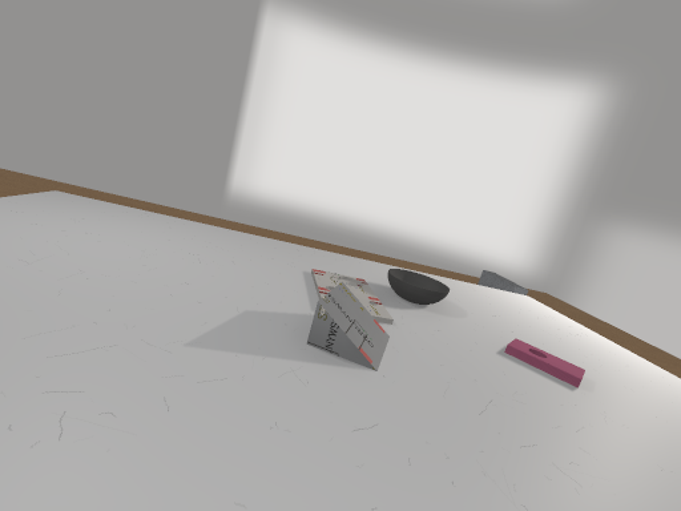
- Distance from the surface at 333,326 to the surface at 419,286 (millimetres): 381
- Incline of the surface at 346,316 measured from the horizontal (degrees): 32
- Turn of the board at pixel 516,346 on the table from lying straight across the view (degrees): 41
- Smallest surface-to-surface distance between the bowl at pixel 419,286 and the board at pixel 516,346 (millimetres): 132
